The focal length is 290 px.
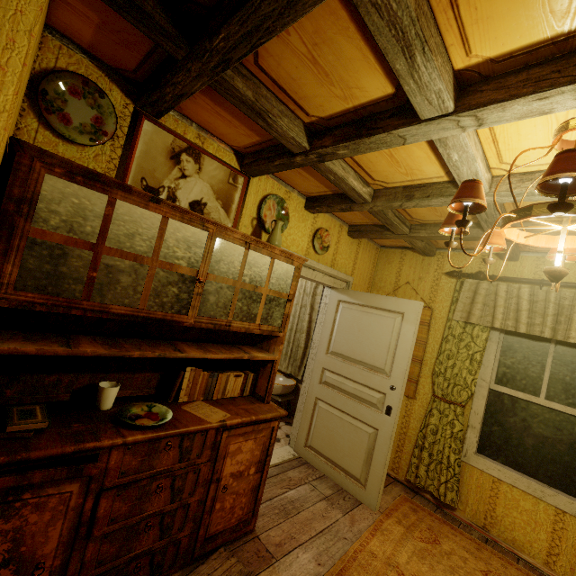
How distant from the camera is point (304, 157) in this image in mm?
1962

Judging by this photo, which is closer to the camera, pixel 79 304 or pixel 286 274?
pixel 79 304

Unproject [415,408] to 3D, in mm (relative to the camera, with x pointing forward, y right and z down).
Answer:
(3514, 1554, 1466)

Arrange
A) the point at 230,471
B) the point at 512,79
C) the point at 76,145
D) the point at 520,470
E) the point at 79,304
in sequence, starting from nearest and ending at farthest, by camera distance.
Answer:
the point at 512,79 < the point at 79,304 < the point at 76,145 < the point at 230,471 < the point at 520,470

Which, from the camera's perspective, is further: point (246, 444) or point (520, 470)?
point (520, 470)

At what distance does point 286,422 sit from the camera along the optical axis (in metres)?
4.42

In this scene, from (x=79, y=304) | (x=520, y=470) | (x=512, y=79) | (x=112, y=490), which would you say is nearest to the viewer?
(x=512, y=79)

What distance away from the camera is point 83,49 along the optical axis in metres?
1.61

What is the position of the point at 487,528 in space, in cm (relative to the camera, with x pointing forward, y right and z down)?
(286, 198, 239)

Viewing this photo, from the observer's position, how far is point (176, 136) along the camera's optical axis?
2008 mm

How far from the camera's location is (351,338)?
10.9ft

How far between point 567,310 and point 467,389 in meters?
1.18

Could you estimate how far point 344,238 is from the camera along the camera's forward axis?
11.8 ft

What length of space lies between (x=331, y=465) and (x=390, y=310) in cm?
184

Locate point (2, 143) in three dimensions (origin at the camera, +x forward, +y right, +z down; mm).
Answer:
(1065, -1057, -534)

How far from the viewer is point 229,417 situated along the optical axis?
1.97m

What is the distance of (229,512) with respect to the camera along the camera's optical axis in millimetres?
2061

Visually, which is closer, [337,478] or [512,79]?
[512,79]

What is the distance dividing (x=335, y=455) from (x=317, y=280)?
1.95m

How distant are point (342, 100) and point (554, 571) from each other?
414 cm

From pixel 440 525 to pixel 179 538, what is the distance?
2.55 meters

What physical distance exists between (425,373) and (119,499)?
3.25 meters

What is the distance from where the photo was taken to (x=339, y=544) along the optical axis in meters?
2.34
